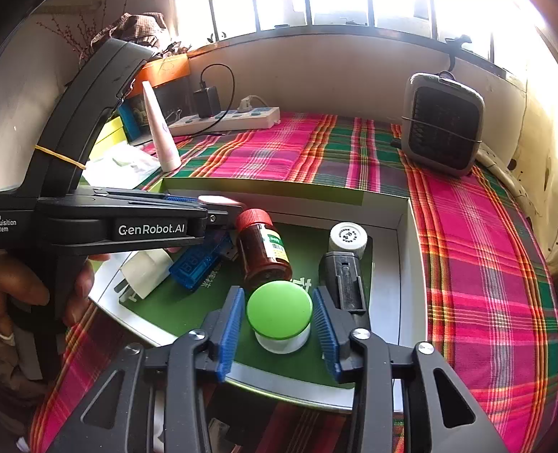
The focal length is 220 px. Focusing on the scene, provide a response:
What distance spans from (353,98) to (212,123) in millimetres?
308

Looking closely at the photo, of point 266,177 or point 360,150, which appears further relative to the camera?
point 360,150

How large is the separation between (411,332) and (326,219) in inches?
4.47

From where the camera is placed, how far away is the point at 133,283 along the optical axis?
134mm

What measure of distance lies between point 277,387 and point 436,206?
22.4 cm

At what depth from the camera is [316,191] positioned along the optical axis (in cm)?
17.2

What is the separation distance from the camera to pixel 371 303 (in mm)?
130

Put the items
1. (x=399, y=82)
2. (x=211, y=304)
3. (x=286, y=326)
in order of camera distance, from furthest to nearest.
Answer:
(x=399, y=82), (x=211, y=304), (x=286, y=326)

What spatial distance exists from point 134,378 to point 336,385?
10.1 cm

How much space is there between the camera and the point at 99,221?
6.1cm

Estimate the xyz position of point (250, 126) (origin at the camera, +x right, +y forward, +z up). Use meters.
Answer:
(-0.052, 0.386, 0.190)

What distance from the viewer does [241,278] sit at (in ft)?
0.51

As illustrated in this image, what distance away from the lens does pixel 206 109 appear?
40.6cm

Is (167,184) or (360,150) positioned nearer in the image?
(167,184)

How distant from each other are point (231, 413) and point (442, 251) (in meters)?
0.20

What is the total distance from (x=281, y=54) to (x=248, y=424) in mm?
616

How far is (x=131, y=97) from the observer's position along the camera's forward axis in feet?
1.49

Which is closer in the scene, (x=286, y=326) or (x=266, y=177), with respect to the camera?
(x=286, y=326)

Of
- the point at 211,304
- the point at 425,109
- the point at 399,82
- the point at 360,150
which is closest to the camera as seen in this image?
the point at 211,304

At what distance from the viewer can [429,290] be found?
0.13 meters

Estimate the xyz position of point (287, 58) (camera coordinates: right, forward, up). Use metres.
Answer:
(0.021, 0.414, 0.400)

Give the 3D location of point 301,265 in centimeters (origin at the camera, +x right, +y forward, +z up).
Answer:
(1.6, 15.8, -2.8)

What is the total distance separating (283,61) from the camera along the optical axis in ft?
1.39
